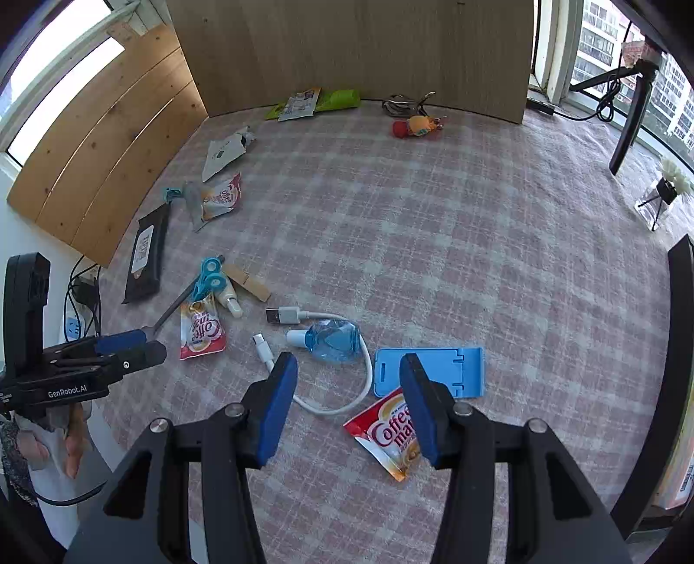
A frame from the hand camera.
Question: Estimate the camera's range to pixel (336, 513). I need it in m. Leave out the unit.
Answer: 0.150

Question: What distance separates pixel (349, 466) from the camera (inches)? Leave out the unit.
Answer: 6.4

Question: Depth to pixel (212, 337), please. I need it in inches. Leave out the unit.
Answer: 8.5

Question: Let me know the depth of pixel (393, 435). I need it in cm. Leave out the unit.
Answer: 15.9

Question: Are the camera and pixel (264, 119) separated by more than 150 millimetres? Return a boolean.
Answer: True

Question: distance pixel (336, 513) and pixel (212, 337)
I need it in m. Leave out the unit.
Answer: 0.182

